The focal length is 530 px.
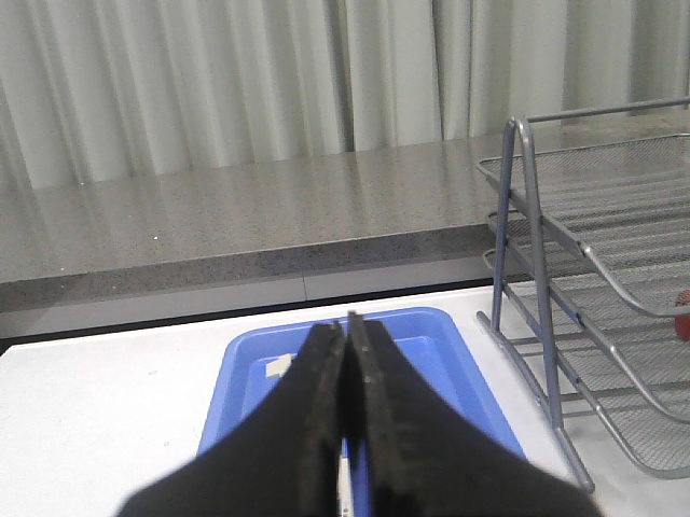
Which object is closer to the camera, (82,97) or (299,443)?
(299,443)

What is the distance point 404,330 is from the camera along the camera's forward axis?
632 millimetres

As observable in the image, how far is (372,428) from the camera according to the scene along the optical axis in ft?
0.256

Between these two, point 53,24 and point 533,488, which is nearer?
point 533,488

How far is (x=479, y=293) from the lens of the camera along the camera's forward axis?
2.369ft

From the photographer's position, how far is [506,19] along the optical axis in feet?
3.923

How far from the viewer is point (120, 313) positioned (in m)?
0.733

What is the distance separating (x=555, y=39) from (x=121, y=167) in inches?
40.54

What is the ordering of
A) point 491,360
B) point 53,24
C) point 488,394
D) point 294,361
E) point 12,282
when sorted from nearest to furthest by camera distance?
1. point 294,361
2. point 488,394
3. point 491,360
4. point 12,282
5. point 53,24

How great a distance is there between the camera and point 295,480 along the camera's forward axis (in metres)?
0.063

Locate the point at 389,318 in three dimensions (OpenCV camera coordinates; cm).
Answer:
(5.3, 10.0, 63.3)

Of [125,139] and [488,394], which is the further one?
[125,139]

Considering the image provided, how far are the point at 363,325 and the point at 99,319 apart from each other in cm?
71.5

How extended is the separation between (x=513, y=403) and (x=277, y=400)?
479mm

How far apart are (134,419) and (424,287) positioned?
0.403 meters

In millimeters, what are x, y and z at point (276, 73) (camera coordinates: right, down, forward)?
(-151, -351, 1155)

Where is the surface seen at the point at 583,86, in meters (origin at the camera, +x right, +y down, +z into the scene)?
(0.562, -0.350, 1.258)

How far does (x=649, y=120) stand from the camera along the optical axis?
1.116m

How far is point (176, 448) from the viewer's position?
50.6 centimetres

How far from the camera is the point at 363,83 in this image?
3.908 ft

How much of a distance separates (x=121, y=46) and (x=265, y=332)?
32.56 inches

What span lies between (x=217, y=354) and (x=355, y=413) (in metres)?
0.578

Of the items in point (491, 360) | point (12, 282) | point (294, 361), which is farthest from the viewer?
point (12, 282)
